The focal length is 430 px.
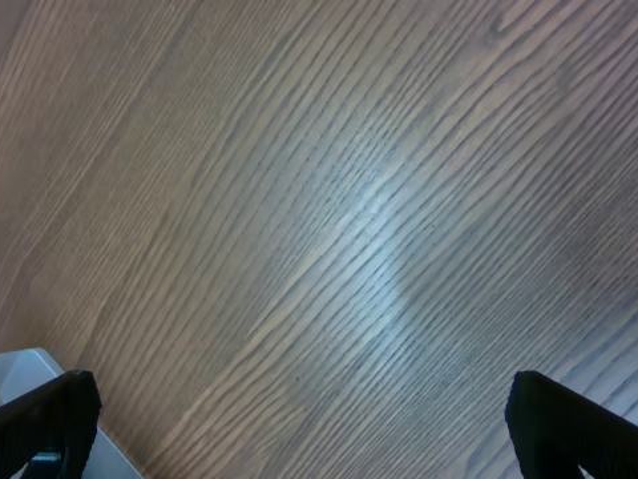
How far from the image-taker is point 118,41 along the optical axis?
36.4 centimetres

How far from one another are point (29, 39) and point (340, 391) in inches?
16.94

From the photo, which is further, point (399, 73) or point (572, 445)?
point (399, 73)

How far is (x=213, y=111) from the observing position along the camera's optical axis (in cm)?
33.6

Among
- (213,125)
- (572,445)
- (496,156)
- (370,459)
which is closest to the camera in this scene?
(572,445)

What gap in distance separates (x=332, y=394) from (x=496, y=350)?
115 mm

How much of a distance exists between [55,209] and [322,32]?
0.289 metres

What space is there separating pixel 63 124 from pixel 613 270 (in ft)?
1.461

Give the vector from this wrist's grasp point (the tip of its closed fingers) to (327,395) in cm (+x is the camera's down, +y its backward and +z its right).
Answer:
(7.8, -21.7, 1.1)

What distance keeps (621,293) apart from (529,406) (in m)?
0.213

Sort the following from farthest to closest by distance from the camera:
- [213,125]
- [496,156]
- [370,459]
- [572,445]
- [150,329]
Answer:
[150,329] > [213,125] > [370,459] > [496,156] > [572,445]

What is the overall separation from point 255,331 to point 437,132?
0.193 m

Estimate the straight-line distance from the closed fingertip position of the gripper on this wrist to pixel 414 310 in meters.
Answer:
0.209

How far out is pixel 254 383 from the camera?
330 millimetres

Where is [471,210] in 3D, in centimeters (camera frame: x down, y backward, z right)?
(-1.8, -28.0, 9.7)

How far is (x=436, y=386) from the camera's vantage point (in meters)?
0.288

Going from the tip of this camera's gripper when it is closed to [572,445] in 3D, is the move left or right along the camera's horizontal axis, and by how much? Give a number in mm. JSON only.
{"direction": "right", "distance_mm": 49}

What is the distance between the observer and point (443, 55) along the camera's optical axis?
283 millimetres

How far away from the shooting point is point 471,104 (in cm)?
27.9

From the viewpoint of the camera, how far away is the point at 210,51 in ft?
1.101

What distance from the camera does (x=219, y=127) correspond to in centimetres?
33.4

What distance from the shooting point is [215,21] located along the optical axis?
1.095 feet

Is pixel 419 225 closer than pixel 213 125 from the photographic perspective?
Yes

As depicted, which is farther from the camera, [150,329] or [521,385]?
[150,329]

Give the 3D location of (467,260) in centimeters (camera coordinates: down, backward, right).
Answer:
(1.3, -28.1, 9.5)

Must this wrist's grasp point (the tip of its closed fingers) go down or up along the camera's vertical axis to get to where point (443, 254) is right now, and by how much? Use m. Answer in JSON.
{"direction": "up", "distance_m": 0.025}

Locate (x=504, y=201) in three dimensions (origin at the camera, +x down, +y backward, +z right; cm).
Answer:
(-2.4, -27.4, 11.5)
